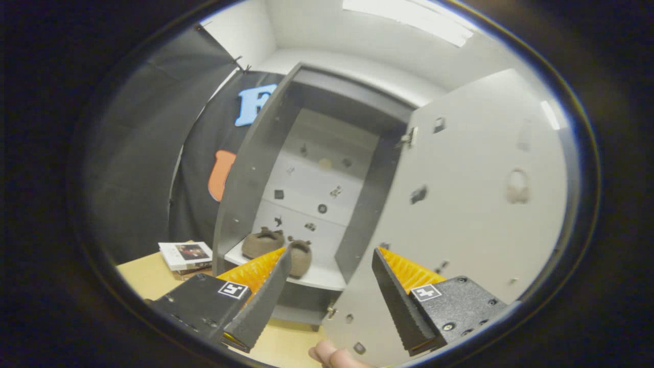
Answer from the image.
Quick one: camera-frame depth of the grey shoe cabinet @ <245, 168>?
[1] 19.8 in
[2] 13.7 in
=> 2
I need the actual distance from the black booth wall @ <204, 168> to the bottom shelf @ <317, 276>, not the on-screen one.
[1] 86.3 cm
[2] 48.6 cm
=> 1
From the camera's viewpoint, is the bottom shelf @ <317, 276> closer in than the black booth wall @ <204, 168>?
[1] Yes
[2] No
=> 1
